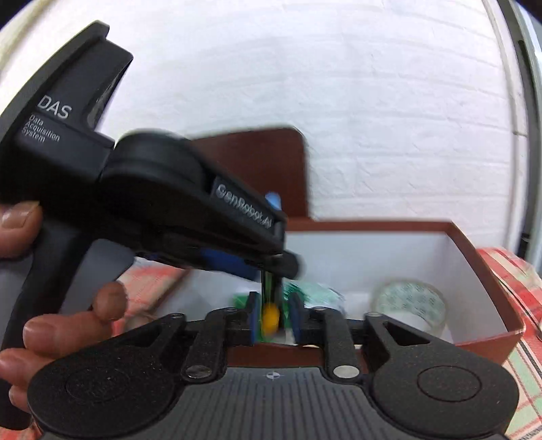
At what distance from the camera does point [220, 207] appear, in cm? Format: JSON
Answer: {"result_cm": 9.2}
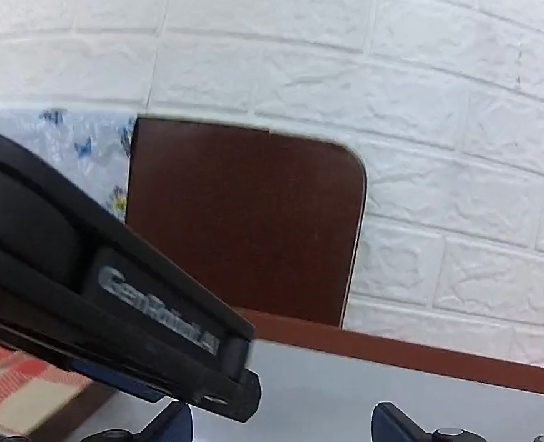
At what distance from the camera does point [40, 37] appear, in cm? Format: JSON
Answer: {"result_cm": 43.6}
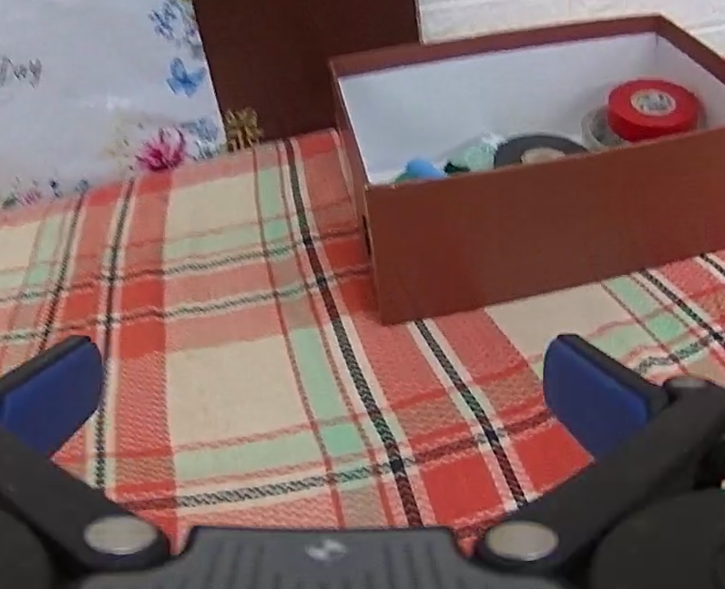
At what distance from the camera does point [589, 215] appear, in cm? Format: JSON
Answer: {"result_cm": 39.1}
